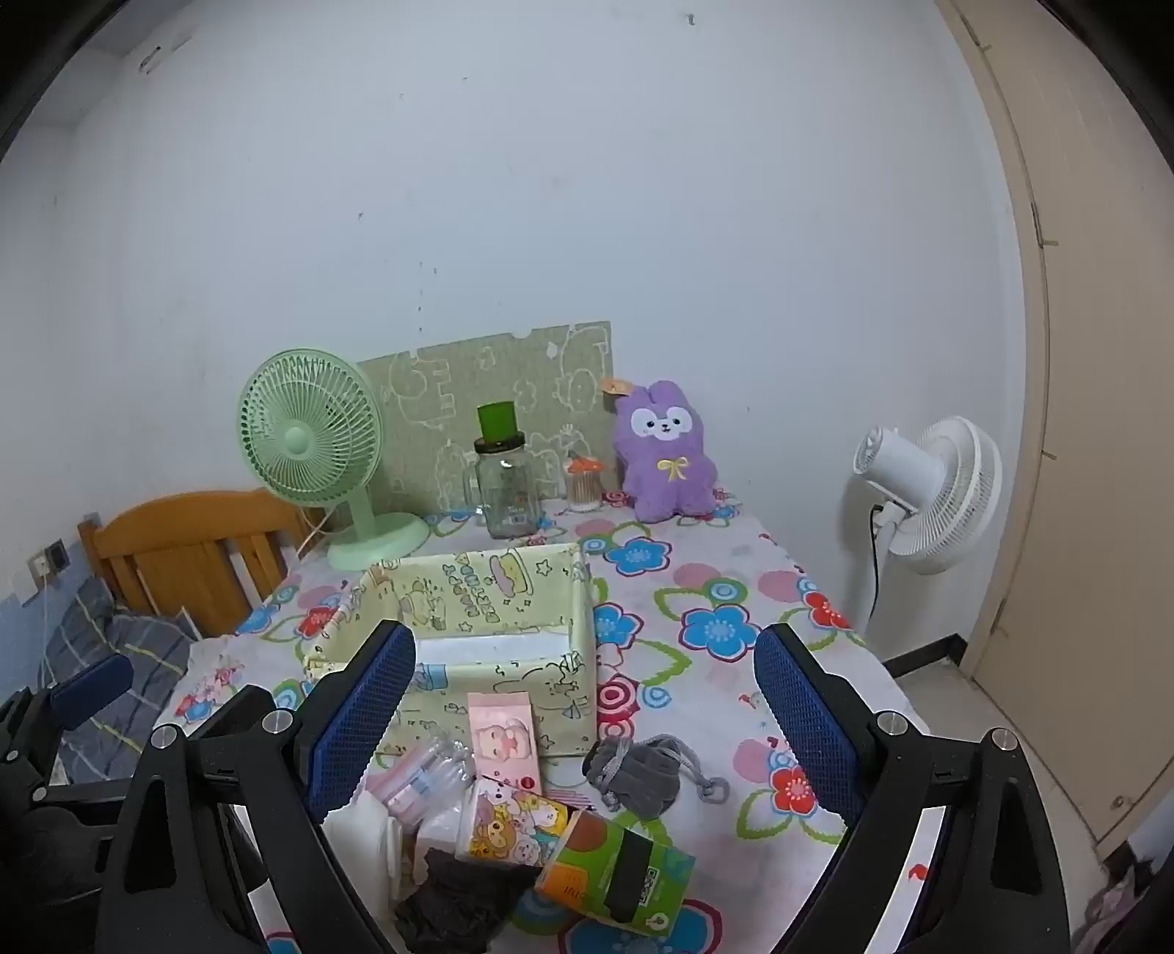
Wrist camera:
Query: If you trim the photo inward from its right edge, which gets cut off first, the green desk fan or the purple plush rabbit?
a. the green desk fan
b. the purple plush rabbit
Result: b
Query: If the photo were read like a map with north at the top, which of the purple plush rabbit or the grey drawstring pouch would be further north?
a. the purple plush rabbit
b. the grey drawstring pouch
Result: a
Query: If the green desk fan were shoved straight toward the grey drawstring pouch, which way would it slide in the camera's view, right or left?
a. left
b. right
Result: b
